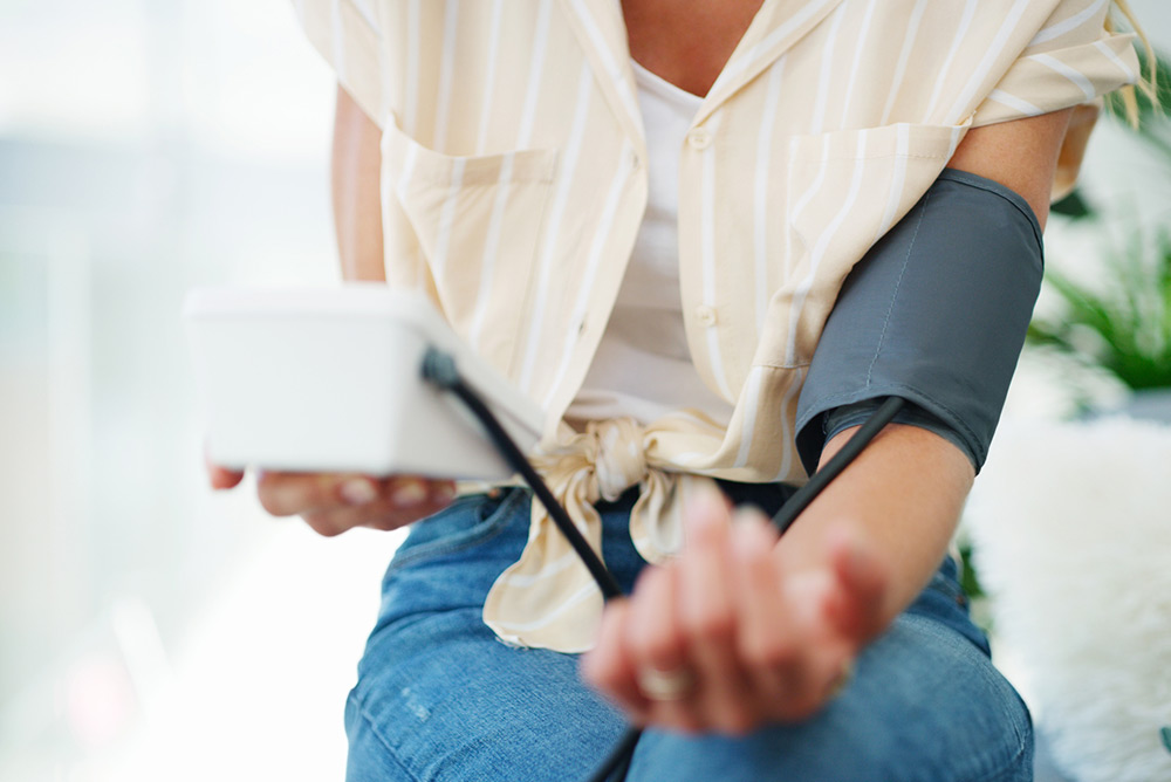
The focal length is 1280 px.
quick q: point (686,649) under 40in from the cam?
yes
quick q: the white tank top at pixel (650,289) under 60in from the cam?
yes
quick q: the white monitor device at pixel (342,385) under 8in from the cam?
no
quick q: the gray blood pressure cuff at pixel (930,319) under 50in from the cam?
yes
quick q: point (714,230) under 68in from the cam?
yes
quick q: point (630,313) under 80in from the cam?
yes
